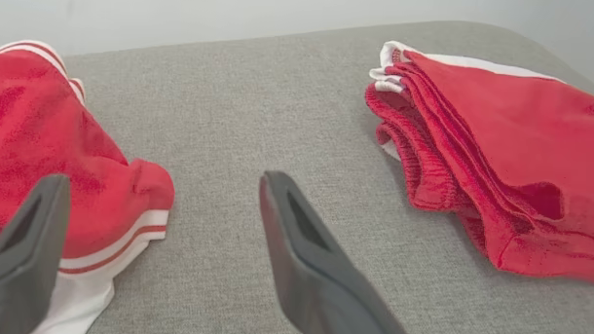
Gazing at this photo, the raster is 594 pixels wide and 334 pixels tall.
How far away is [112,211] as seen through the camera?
197 mm

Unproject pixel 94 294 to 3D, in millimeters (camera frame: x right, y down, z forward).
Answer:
(-96, 62, 213)

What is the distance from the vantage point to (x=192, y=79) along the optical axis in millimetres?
394

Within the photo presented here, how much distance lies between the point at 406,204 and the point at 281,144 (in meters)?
0.086

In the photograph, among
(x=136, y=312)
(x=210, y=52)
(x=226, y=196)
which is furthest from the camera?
(x=210, y=52)

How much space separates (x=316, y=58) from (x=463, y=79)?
15.0 cm

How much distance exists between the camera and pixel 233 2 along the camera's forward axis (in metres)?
0.602

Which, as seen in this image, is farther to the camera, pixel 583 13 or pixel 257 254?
pixel 583 13

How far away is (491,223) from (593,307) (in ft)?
0.198

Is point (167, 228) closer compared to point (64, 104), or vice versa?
point (64, 104)

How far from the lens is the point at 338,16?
644 mm

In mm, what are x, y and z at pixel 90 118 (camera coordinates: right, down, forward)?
(-101, -25, 220)

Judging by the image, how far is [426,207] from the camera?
273mm

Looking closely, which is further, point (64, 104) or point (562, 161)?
point (562, 161)

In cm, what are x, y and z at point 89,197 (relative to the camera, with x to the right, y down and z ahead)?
(-9.0, 1.3, 19.5)

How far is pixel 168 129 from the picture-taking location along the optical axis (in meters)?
0.330

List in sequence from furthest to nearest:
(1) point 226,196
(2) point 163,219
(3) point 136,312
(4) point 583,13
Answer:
(4) point 583,13, (1) point 226,196, (2) point 163,219, (3) point 136,312

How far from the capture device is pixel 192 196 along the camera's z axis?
28.0 centimetres

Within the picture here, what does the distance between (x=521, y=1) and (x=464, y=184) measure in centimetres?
51.7

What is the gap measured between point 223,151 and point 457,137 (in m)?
0.136

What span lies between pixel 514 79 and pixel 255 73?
0.185m

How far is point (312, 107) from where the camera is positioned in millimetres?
363

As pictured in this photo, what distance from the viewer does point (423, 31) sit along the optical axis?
51.3cm
